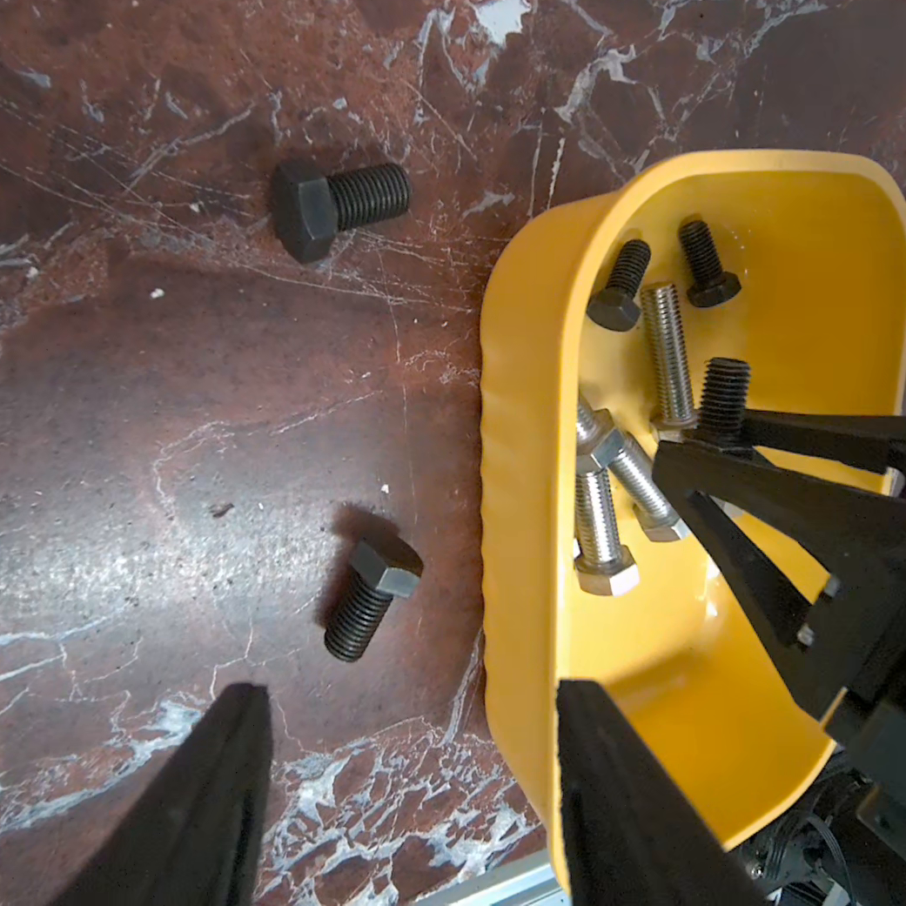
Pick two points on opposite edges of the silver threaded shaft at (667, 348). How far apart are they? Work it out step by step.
Physical size ≈ 5.6 cm
Edge pixels: (658, 283), (678, 423)
Size in pixels = sqrt((678 - 658)^2 + (423 - 283)^2) = 141 px
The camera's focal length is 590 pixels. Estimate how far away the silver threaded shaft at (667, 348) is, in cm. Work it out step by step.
Distance from the camera = focal length * physical size / size in pixels = 590 * 5.6 / 141 = 23.4 cm
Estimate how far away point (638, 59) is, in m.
0.225
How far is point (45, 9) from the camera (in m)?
0.147
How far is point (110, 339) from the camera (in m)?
0.166
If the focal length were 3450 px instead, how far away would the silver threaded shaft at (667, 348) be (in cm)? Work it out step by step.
Distance from the camera = focal length * physical size / size in pixels = 3450 * 5.6 / 141 = 137.0 cm
